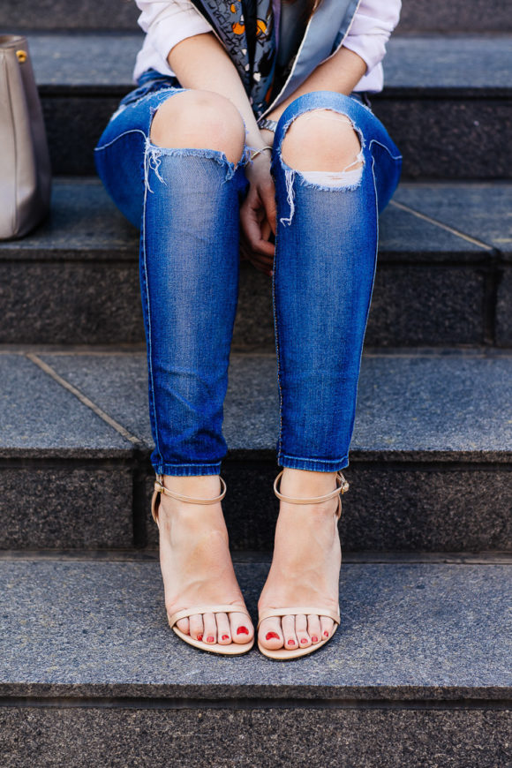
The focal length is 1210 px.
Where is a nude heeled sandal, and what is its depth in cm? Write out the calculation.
Position in the image: (304, 609)
Edges: (287, 660), (338, 471)
Size in the image = √((338 − 287)² + (660 − 471)²) = 196 px
Physical size ≈ 20.8 cm
Distance = focal length × physical size ÷ size in the image = 1210 × 20.8 ÷ 196 = 128.4 cm
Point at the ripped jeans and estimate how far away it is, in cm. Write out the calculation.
Position in the image: (208, 277)
Edges: (173, 79), (279, 464)
Size in the image = √((279 − 173)² + (464 − 79)²) = 399 px
Physical size ≈ 42.4 cm
Distance = focal length × physical size ÷ size in the image = 1210 × 42.4 ÷ 399 = 128.6 cm
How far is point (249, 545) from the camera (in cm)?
146.3
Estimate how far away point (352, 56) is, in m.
1.49
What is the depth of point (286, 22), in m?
1.50
